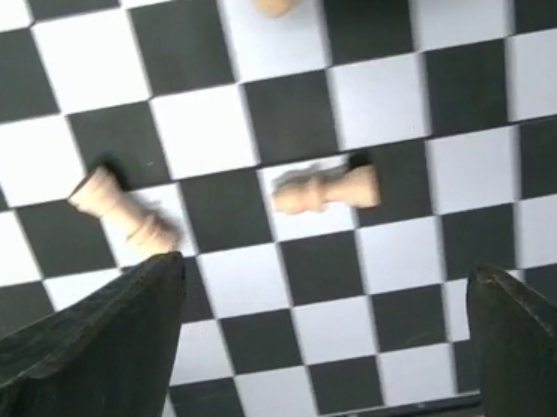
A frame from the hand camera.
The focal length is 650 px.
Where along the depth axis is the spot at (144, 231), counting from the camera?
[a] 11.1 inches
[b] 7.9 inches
a
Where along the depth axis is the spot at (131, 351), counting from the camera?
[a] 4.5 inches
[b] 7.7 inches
a
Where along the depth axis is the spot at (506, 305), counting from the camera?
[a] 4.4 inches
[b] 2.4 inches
a
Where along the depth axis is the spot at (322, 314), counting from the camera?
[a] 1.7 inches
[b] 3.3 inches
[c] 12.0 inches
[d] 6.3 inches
c
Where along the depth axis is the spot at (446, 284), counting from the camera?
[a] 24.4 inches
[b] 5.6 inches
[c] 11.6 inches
c
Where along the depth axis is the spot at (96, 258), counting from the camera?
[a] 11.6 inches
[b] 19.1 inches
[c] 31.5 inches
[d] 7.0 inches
a
